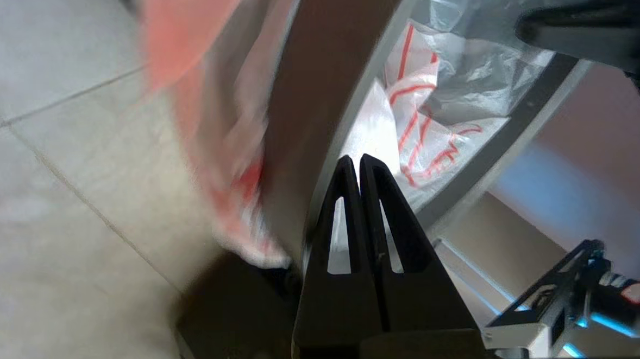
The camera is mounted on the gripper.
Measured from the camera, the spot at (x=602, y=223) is 1.200 meters away.
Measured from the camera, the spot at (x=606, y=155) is 1.083 meters away.
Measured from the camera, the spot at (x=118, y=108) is 0.335 meters away.
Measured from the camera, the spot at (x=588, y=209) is 1.211 meters away.
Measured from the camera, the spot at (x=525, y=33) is 0.218 meters away.
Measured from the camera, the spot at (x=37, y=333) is 0.460 meters away.
